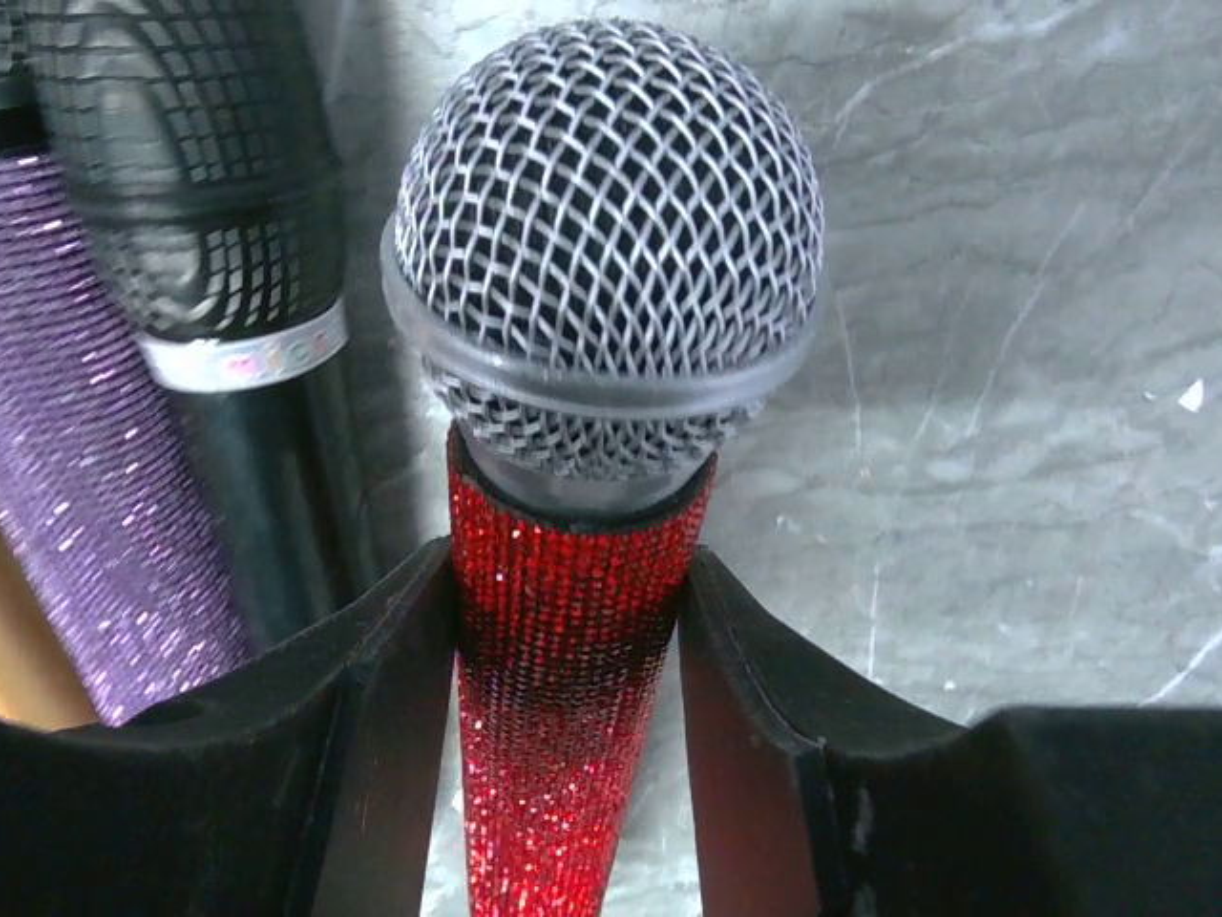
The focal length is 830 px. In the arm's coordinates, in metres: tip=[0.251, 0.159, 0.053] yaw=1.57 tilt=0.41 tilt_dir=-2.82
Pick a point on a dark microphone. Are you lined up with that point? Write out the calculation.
Dark microphone: pixel (178, 86)
Where the gripper would land: (569, 558)
Gap right in the picture ≈ -0.059 m
Gap up in the picture ≈ 0.078 m
Picture right, in the arm's axes = (cos(yaw), sin(yaw)) = (cos(1.57), sin(1.57)) = (0.001, 1.000)
Picture up, in the arm's axes = (-sin(yaw), cos(yaw)) = (-1.000, 0.001)
Move = gap right × picture right + gap up × picture up = -0.059 × (0.001, 1.000) + 0.078 × (-1.000, 0.001) = (-0.078, -0.059) m
Target = tip + move = (0.251, 0.159) + (-0.078, -0.059) = (0.173, 0.100) m
Length of the move = √((-0.078)² + (-0.059)²) = 0.098 m
Lined up (within 0.02 m)? 0.098 ≥ 0.02, so no
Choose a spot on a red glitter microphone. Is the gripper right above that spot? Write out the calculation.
Red glitter microphone: pixel (606, 230)
Where the gripper would land: (569, 558)
Gap right in the picture ≈ 0.012 m
Gap up in the picture ≈ 0.066 m
Picture right, in the arm's axes = (cos(yaw), sin(yaw)) = (cos(1.57), sin(1.57)) = (0.001, 1.000)
Picture up, in the arm's axes = (-sin(yaw), cos(yaw)) = (-1.000, 0.001)
Move = gap right × picture right + gap up × picture up = 0.012 × (0.001, 1.000) + 0.066 × (-1.000, 0.001) = (-0.066, 0.012) m
Target = tip + move = (0.251, 0.159) + (-0.066, 0.012) = (0.185, 0.171) m
Length of the move = √((-0.066)² + 0.012²) = 0.067 m
Lined up (within 0.02 m)? 0.067 ≥ 0.02, so no
